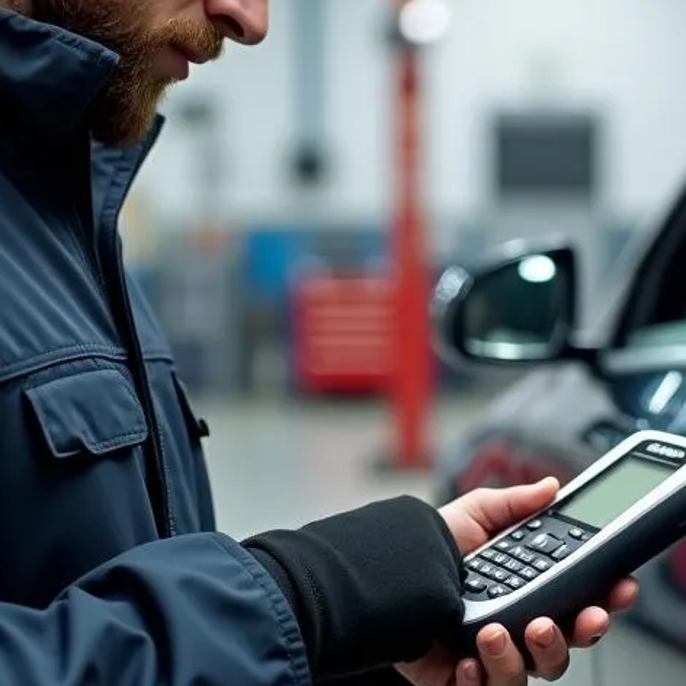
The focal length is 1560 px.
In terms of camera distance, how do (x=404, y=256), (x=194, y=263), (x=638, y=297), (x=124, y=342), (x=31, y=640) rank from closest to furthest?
(x=31, y=640) < (x=124, y=342) < (x=638, y=297) < (x=404, y=256) < (x=194, y=263)

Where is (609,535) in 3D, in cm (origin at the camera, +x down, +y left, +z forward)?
(14, -19, 113)

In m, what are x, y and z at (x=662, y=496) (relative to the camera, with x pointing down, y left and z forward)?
(0.11, -0.24, 1.15)

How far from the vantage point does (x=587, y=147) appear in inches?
537

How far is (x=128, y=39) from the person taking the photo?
1089mm

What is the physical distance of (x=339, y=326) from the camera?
12.7m

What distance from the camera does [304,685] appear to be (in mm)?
911

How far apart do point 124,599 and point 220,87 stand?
13232 mm

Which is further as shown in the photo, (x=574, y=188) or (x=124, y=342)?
(x=574, y=188)

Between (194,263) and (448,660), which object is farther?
(194,263)

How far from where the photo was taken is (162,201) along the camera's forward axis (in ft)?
46.0

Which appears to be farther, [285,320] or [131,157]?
[285,320]

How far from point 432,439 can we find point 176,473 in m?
8.35

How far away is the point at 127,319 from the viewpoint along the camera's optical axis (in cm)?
111

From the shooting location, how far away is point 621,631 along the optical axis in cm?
167

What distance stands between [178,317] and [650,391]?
38.3 ft

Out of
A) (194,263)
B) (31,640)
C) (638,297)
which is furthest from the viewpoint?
(194,263)

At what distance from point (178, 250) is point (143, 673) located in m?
12.7

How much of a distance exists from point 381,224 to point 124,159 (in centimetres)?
1246

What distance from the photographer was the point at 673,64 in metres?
13.8

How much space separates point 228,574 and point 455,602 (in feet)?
0.56

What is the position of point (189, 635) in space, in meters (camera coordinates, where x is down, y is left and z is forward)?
(0.16, 0.08, 0.87)

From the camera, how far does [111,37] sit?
42.5 inches
